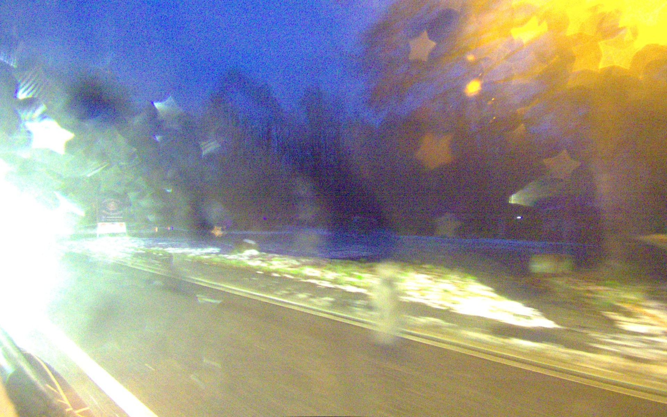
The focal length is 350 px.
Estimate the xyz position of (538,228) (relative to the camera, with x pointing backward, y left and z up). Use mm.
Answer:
(-33497, -20290, -2024)

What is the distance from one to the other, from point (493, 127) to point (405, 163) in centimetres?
4041

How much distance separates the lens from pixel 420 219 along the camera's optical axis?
57.3m

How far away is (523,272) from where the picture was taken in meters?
9.80

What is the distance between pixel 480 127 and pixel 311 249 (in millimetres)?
9327

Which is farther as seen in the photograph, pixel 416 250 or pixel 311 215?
pixel 311 215

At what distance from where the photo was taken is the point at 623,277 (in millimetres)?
7487

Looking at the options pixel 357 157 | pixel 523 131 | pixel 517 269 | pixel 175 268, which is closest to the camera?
pixel 175 268

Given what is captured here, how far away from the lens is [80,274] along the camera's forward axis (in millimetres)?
9119

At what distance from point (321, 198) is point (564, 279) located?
53224 mm

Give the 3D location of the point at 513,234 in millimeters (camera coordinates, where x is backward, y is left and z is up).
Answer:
(-35315, -18848, -2688)

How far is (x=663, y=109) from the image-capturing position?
14067 mm

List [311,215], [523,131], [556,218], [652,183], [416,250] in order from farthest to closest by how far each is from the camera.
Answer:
[311,215] → [556,218] → [416,250] → [523,131] → [652,183]

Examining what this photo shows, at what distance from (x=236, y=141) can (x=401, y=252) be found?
161 feet

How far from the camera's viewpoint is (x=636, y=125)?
674 centimetres

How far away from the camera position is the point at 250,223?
39.1 meters

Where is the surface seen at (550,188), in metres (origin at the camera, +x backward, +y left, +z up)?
(-46.62, -29.94, 2.44)

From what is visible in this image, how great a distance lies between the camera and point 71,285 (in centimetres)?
763

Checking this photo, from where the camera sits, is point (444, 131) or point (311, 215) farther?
point (311, 215)

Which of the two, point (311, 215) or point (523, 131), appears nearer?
point (523, 131)

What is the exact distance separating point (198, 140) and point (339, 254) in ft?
210

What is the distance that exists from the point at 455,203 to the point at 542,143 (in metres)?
34.1

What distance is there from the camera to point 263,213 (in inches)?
1585
